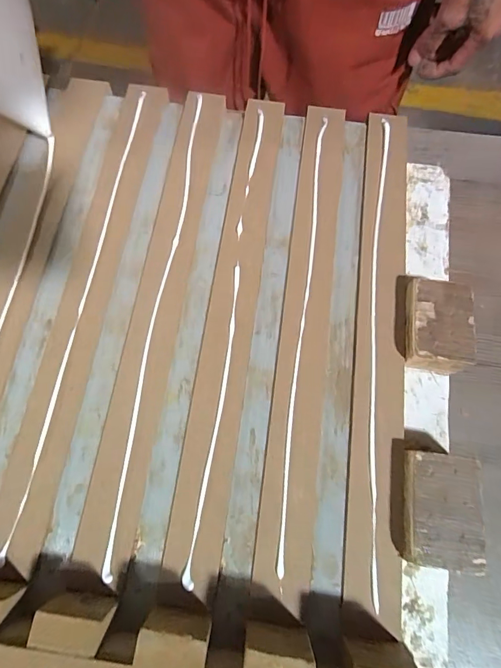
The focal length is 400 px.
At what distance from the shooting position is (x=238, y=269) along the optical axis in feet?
0.581

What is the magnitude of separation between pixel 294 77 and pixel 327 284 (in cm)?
41.5

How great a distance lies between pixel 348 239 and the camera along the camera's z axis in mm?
185

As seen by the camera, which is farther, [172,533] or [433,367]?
[433,367]

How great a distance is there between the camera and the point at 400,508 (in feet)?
0.481

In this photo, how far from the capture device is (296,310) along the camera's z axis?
173 millimetres

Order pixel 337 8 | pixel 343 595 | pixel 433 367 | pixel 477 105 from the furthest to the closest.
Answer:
1. pixel 477 105
2. pixel 337 8
3. pixel 433 367
4. pixel 343 595

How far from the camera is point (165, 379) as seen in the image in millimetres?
163

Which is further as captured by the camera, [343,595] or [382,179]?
[382,179]

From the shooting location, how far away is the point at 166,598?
5.42 inches

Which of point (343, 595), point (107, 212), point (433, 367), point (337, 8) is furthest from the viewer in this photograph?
point (337, 8)

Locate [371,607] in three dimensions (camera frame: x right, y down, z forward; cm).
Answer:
(4.2, 9.4, 13.7)

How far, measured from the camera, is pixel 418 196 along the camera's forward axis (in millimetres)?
204

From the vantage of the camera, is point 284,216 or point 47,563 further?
point 284,216

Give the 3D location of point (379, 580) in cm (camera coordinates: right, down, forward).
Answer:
(4.5, 8.7, 13.9)

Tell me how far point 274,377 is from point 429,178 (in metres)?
0.138

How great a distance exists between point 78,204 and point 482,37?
0.461 m

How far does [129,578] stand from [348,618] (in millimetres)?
78

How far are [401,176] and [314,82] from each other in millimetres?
352

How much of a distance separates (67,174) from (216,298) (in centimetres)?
9.9

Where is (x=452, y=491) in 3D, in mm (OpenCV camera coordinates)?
(71, 55, 140)

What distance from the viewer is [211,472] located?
15.0cm

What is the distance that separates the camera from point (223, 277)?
0.178 metres
